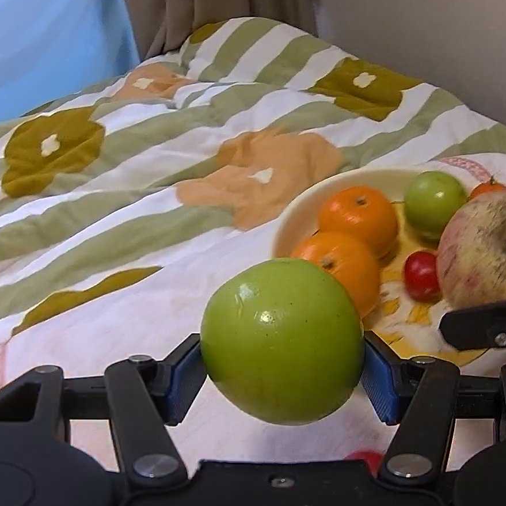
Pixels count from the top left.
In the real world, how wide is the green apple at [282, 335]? 5.1 cm or so.
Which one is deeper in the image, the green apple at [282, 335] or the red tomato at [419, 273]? The red tomato is further.
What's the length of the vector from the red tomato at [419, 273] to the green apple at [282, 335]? It comes to 18.3 cm.
